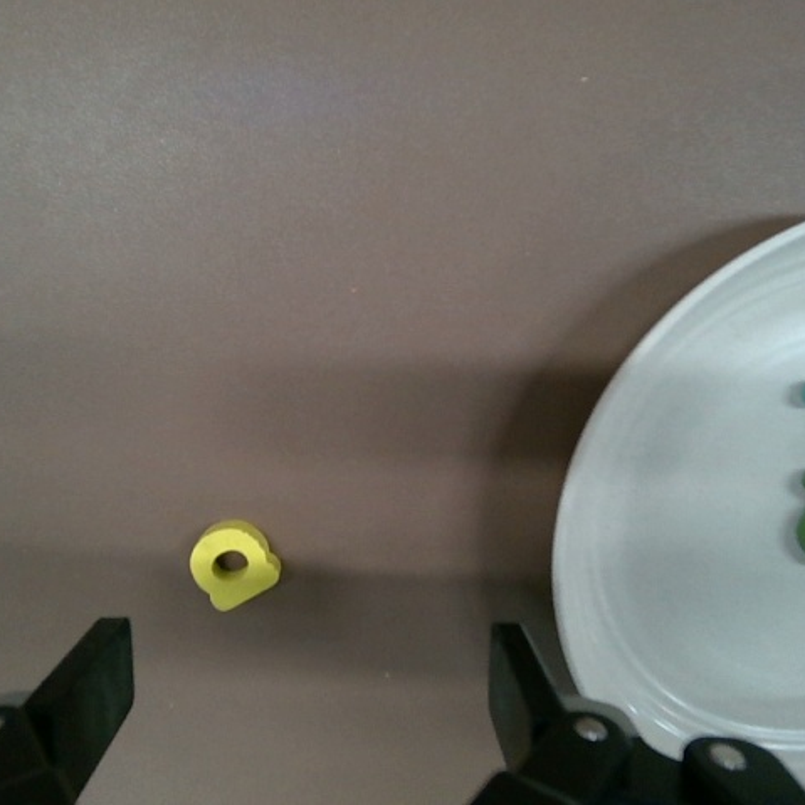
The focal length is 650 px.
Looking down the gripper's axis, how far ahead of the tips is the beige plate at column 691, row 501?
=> Approx. 42 mm
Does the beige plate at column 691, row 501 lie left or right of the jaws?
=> Right
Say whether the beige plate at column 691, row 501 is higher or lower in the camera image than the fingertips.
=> Higher
